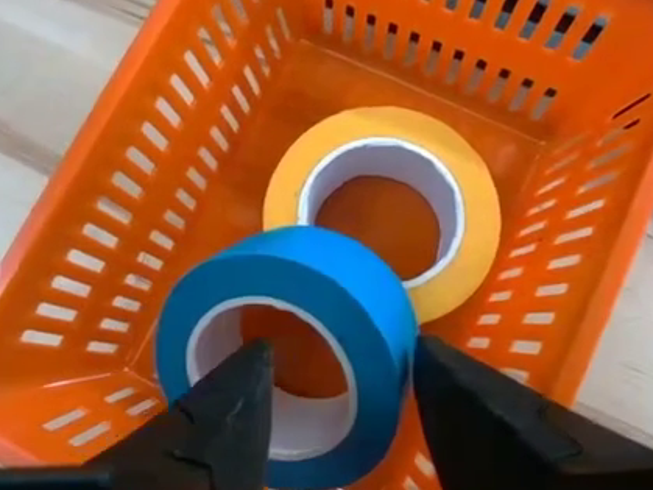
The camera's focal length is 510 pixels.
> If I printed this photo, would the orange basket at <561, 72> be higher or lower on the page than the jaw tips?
The orange basket at <561, 72> is higher in the photo.
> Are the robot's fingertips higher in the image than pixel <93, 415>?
Yes.
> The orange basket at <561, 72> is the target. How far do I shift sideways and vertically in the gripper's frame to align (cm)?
Move 6cm right and 6cm up.
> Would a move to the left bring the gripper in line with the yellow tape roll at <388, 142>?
no
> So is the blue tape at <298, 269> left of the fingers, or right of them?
I'm going with left.
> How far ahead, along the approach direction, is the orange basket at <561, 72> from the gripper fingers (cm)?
Estimated 5cm.
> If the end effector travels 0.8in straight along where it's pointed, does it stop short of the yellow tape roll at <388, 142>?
yes
